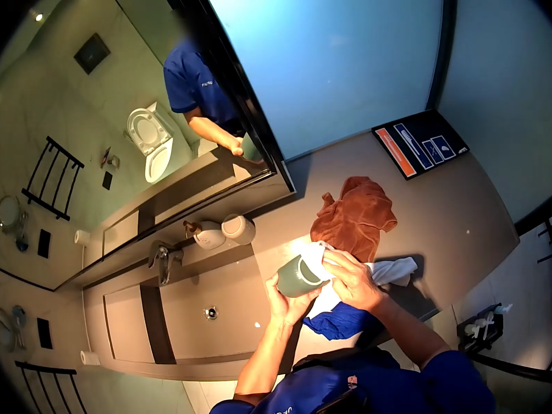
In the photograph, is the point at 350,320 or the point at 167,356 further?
the point at 167,356

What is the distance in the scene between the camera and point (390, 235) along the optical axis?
24.75 inches

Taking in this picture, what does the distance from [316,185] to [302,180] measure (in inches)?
1.92

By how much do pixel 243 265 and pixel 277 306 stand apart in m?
0.389

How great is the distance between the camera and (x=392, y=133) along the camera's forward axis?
66.2cm

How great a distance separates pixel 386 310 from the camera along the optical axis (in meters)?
0.336

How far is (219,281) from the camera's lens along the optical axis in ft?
2.558

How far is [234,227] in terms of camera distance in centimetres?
60.0

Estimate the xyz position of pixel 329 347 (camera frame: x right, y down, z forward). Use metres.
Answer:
(0.143, 0.381, 0.472)

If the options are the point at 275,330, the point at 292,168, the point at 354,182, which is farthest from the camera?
the point at 292,168

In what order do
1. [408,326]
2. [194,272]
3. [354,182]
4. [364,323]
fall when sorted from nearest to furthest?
[408,326] → [364,323] → [354,182] → [194,272]

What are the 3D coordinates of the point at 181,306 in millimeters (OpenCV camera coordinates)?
(-408, 422, 776)

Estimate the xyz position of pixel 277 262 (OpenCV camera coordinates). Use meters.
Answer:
(0.004, 0.160, 0.592)

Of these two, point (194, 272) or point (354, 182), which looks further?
point (194, 272)

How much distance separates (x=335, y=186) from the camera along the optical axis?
0.656 meters

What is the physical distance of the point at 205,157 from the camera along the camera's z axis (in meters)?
0.883

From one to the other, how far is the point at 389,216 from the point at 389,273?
0.167 meters

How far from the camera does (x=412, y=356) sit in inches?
11.31

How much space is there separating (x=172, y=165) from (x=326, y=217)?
1609mm

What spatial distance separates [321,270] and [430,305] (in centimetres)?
47.5

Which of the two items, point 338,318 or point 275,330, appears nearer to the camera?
point 275,330

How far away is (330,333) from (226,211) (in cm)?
47.1

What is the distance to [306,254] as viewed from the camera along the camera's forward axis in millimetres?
402
